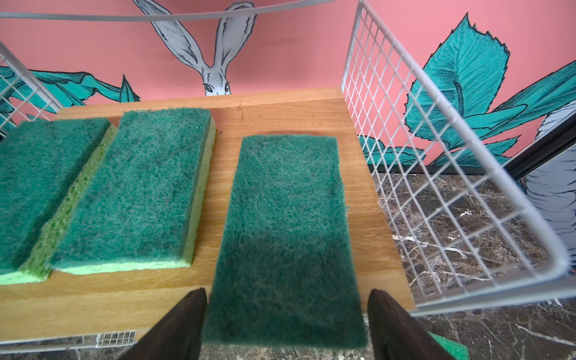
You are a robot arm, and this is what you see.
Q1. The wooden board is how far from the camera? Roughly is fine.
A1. 11cm

